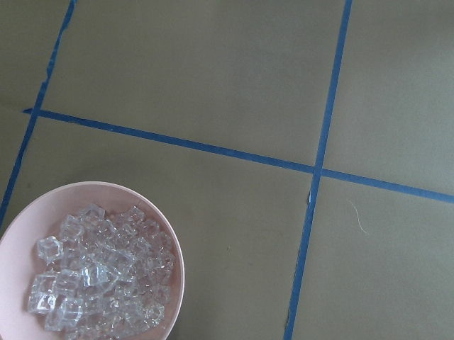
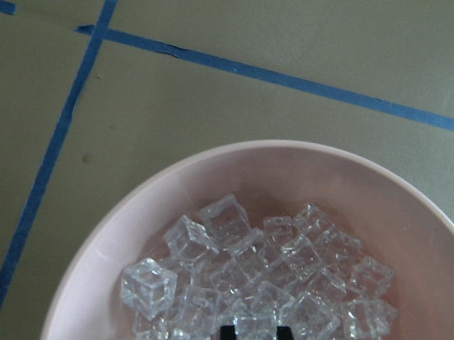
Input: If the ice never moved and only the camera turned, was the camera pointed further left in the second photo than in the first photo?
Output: Yes
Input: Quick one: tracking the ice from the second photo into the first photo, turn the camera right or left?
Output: Left
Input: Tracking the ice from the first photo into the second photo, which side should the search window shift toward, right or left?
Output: Right
